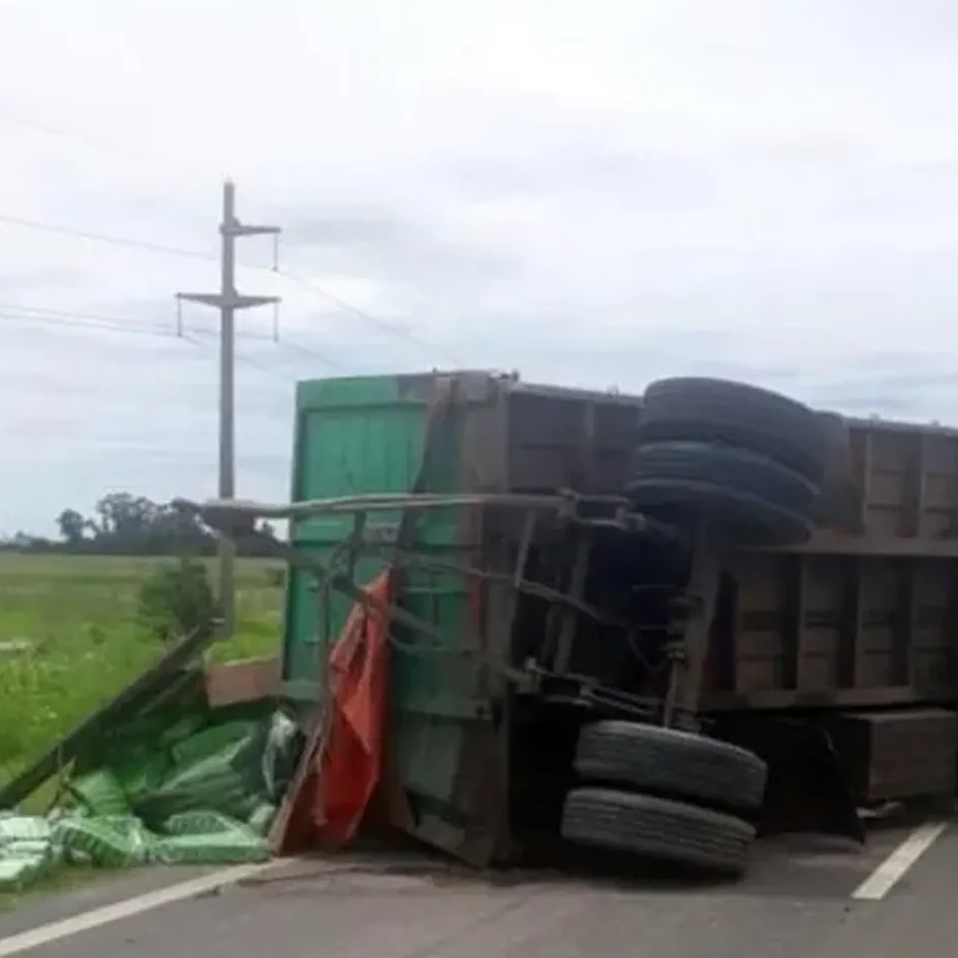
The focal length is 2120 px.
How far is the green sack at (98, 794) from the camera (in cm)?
1092.2
